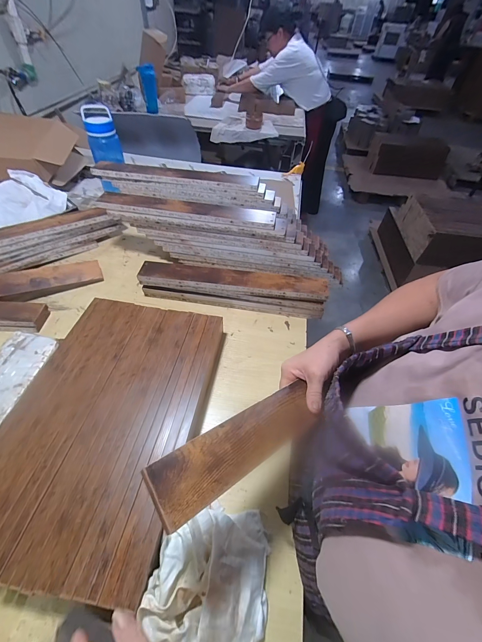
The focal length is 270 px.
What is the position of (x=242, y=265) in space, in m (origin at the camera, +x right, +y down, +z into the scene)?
(0.005, -0.158, 0.765)

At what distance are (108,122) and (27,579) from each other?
1180 millimetres

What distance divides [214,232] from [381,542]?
2.184ft

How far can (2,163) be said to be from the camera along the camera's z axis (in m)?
0.943

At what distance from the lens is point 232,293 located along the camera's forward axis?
678 mm

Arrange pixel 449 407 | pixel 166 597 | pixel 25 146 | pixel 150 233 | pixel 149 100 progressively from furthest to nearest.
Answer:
1. pixel 149 100
2. pixel 25 146
3. pixel 150 233
4. pixel 166 597
5. pixel 449 407

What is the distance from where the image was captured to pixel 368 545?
8.55 inches

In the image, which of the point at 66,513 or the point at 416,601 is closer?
the point at 416,601

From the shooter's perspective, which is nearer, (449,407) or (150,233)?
(449,407)

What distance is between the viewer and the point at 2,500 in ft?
1.241

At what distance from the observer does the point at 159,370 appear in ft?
1.706

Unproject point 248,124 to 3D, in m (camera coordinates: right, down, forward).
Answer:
(0.050, -1.237, 1.702)

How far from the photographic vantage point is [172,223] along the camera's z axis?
706 mm

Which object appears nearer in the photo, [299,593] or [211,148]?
[299,593]

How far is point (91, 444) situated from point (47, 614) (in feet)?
0.661

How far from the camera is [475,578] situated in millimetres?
161

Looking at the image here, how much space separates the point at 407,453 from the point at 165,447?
0.336m

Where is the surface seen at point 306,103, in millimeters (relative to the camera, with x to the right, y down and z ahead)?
(496, -1644, 2036)

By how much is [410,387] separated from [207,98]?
266.6 cm

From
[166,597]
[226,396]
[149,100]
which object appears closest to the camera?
[166,597]

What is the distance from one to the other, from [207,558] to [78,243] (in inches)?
33.24

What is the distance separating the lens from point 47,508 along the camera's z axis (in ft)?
1.227

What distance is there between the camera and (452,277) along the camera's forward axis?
0.372 metres
